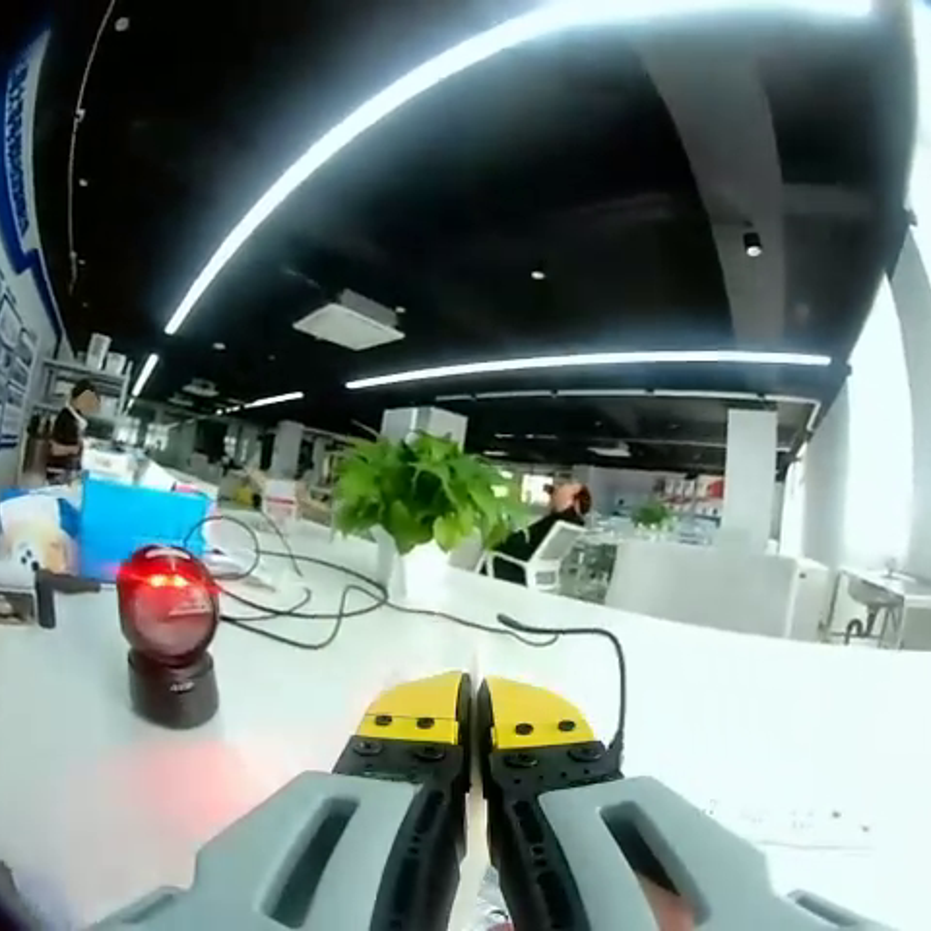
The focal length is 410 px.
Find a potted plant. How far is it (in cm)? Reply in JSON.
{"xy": [416, 493], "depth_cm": 68.9}
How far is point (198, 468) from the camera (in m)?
4.996
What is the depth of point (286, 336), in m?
4.315
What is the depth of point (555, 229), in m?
2.379
